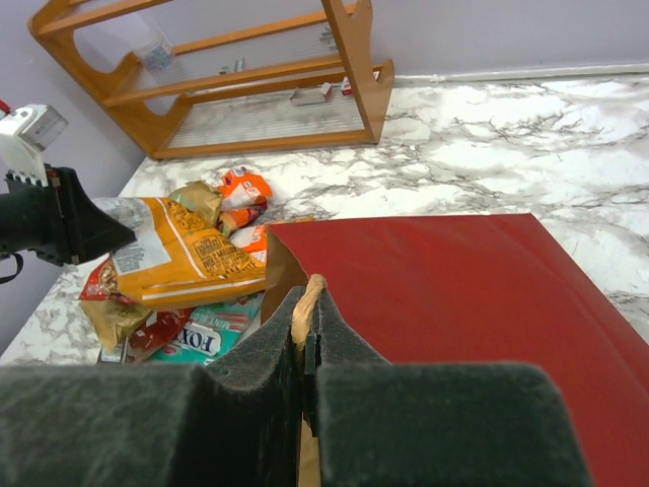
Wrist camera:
pixel x=415, y=404 distance from lens: 3.2 centimetres
direct distance pixel x=415, y=404–pixel x=258, y=46: 71.6 centimetres
camera-to-pixel x=258, y=230 distance: 59.1 centimetres
